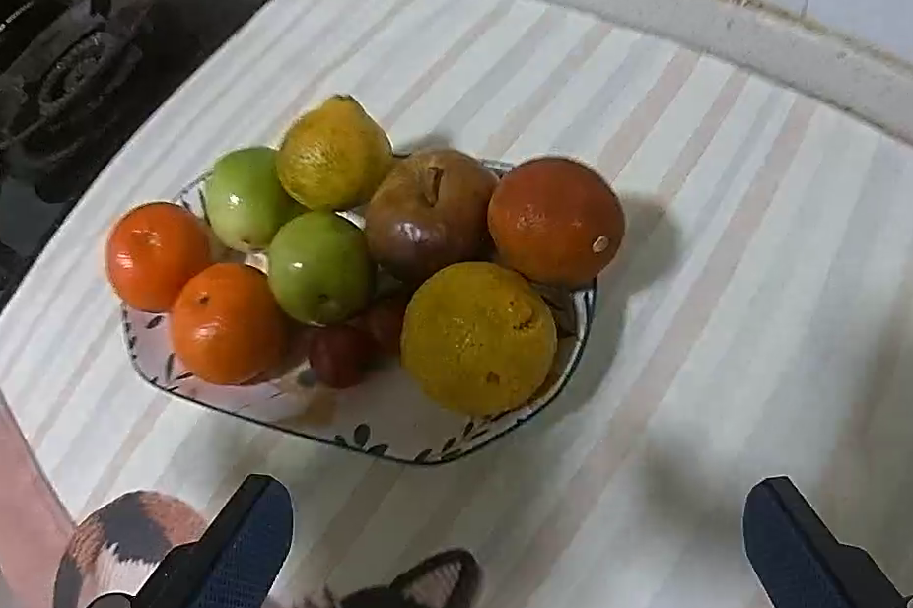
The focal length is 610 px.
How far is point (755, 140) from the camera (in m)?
0.324
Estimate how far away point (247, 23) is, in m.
0.467
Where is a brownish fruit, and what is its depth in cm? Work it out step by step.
Location: (555, 217)
Endpoints: (496, 191), (617, 251)
Apparent size = √((617 - 496)² + (251 - 191)²) = 135 px
True size ≈ 5.4 cm
Distance = focal length × true size / apparent size = 610 × 5.4 / 135 = 24.4 cm
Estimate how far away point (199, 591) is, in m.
0.079
